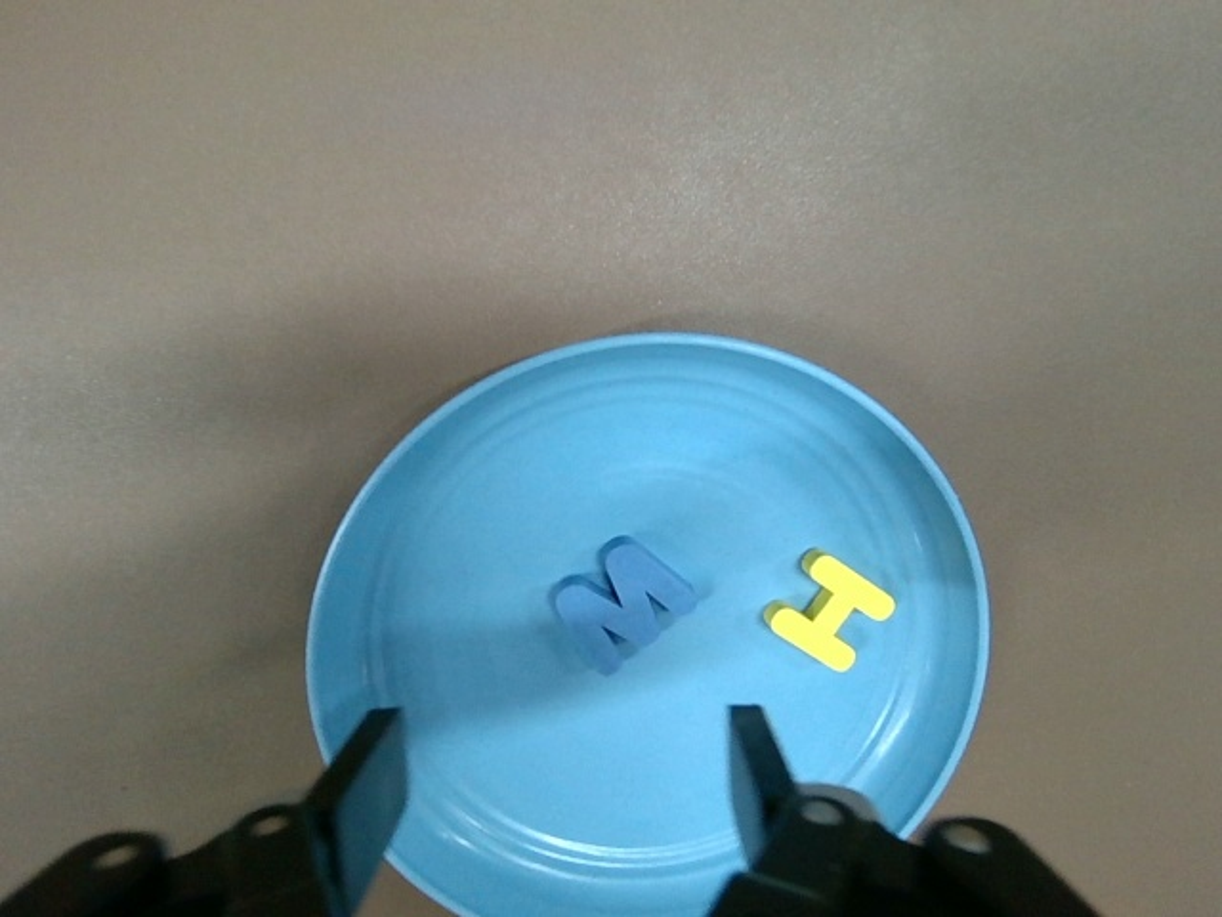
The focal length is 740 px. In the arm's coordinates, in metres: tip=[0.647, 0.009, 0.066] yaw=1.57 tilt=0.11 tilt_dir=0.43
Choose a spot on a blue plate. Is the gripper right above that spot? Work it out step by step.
Blue plate: at (573, 459)
Where the gripper would land: (567, 617)
Gap right in the image ≈ 0.003 m
Gap up in the image ≈ 0.047 m
Image right, in the arm's axes = (cos(yaw), sin(yaw)) = (cos(1.57), sin(1.57)) = (0.001, 1.000)
Image up, in the arm's axes = (-sin(yaw), cos(yaw)) = (-1.000, 0.001)
Move = gap right × image right + gap up × image up = 0.003 × (0.001, 1.000) + 0.047 × (-1.000, 0.001) = (-0.047, 0.003) m
New position = tip + move = (0.647, 0.009) + (-0.047, 0.003) = (0.600, 0.012) m
Distance to move = √((-0.047)² + 0.003²) = 0.047 m
Lined up (within 0.02 m)? 0.047 ≥ 0.02, so no
